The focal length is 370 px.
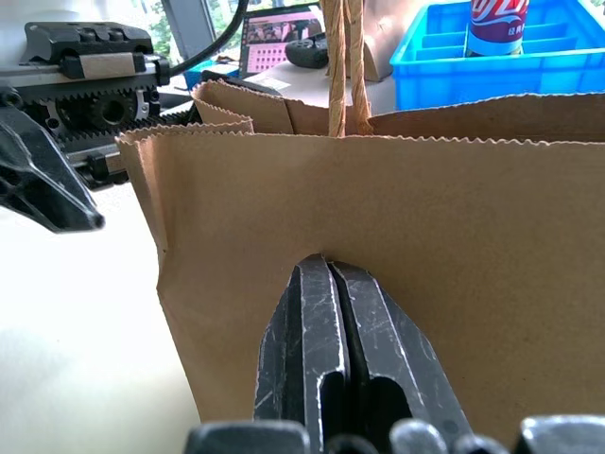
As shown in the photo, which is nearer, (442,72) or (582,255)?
(582,255)

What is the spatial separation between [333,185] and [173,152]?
5.5cm

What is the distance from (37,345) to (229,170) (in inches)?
9.38

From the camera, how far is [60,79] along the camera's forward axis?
14.3cm

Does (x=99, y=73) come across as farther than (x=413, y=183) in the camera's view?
Yes

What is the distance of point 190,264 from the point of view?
0.13m

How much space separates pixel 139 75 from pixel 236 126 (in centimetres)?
6.7

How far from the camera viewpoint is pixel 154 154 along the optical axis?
0.12 metres

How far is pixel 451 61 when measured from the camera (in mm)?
355

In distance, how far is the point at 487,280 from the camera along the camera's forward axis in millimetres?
81

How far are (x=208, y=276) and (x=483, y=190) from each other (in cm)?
8.9

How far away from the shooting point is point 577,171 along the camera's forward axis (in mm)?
68

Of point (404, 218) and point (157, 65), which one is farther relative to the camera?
point (157, 65)

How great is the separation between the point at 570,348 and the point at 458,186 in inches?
1.66

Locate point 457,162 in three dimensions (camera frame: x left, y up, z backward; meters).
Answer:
(-0.033, 0.014, -0.078)

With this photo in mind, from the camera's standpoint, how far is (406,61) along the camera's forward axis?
1.355 feet

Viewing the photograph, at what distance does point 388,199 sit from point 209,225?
0.195 feet

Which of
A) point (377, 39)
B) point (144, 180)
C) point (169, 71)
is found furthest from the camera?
point (377, 39)

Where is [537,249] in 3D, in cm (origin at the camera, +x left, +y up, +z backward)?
(-4.8, -0.4, -7.5)

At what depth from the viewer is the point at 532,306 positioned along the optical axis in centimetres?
7.9

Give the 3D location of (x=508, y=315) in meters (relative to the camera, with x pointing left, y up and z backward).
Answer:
(-0.046, -0.019, -0.081)

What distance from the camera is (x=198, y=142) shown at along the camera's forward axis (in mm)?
113

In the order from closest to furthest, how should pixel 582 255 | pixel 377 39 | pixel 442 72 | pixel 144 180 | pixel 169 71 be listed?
1. pixel 582 255
2. pixel 144 180
3. pixel 169 71
4. pixel 442 72
5. pixel 377 39
